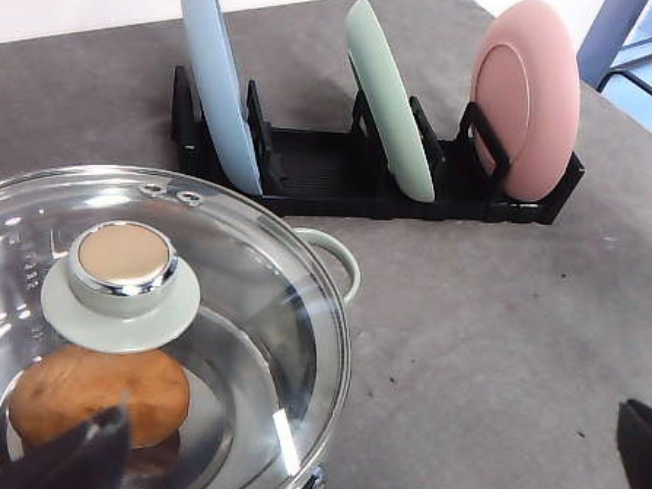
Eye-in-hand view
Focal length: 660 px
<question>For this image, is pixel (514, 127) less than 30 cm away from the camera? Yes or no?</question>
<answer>no</answer>
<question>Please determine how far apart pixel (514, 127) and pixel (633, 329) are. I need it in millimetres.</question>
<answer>approx. 236 mm</answer>
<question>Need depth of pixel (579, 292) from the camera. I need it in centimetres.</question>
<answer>approx. 66.3 cm</answer>
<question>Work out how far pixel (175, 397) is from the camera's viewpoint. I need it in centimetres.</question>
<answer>approx. 38.2 cm</answer>
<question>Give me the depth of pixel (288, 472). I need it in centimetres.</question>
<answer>approx. 32.5 cm</answer>
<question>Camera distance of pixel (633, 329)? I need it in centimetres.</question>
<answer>approx. 64.2 cm</answer>
